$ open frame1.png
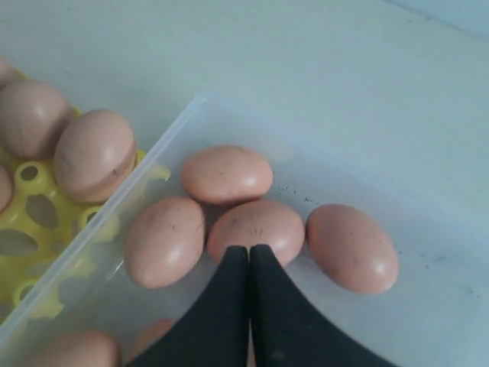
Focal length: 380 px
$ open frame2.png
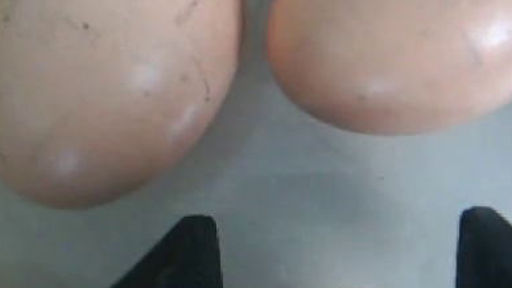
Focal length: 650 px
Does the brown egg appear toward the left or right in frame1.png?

right

